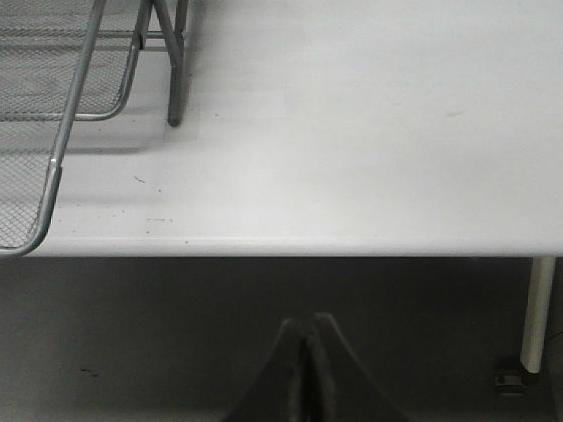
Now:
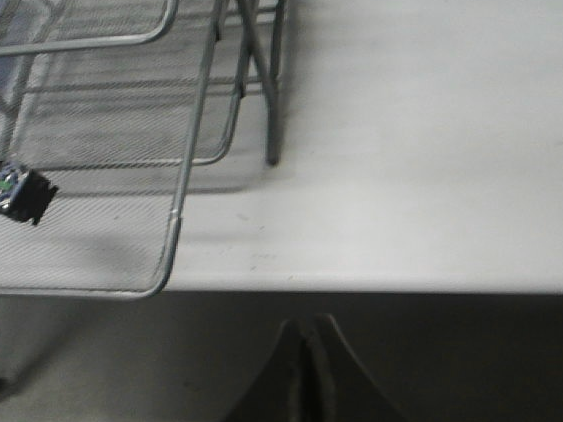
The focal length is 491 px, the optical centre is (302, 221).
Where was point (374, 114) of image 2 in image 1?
[281, 80]
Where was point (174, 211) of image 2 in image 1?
[54, 160]
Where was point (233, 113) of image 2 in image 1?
[130, 66]
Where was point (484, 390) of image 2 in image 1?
[385, 363]
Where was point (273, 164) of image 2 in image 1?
[175, 125]
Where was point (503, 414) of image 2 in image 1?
[401, 385]
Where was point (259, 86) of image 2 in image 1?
[161, 42]
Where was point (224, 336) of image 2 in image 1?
[127, 318]
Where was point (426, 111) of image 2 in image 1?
[333, 80]
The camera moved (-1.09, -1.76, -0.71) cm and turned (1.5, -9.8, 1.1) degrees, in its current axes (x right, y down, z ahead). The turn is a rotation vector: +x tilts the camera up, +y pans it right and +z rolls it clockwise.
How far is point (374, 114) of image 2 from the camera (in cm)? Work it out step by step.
In image 1: (281, 80)
Lens distortion: small
Without the rotation = (281, 80) rotated by (-1.5, 9.8, -1.1) degrees = (363, 93)
Disparity in y = 93 - 114 = -21 px
Pixels from centre = 93 - 221 = -128 px
Depth = (focal length * move down - pixels from centre * move ahead) / disparity = (491 * (-1.76) - (-128) * (-0.71)) / (-21) = (-864.16 - 90.88) / (-21) = -955.04 / (-21) = 45.5 cm
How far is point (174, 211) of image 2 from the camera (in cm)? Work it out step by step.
In image 1: (54, 160)
Lens distortion: small
Without the rotation = (54, 160) rotated by (-1.5, 9.8, -1.1) degrees = (152, 180)
Disparity in y = 180 - 211 = -31 px
Pixels from centre = 180 - 221 = -41 px
Depth = (focal length * move down - pixels from centre * move ahead) / disparity = (491 * (-1.76) - (-41) * (-0.71)) / (-31) = (-864.16 - 29.11) / (-31) = -893.27 / (-31) = 28.8 cm
